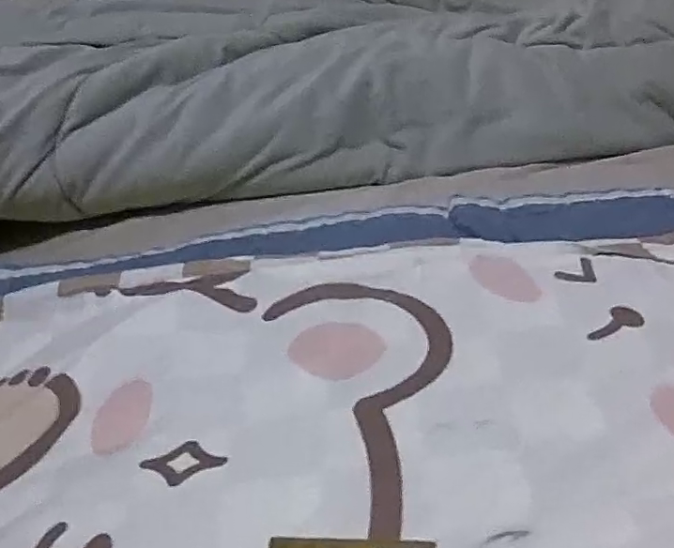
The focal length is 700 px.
Comparing the spot at pixel (483, 310) and the spot at pixel (615, 45), the smaller distance from the camera belongs to the spot at pixel (483, 310).
Judging by eye, the spot at pixel (191, 84) is 584 mm from the camera.
The spot at pixel (180, 147) sits 562 mm from the camera.
A straight line from the spot at pixel (191, 84) to the spot at pixel (127, 58) would be 72 mm long.
The depth of the spot at pixel (561, 161) is 569 mm.
The estimated distance from the spot at pixel (561, 161) to the spot at pixel (358, 108) is 174 mm.
Going straight from the spot at pixel (180, 147) to the spot at pixel (483, 310) covers 318 mm.
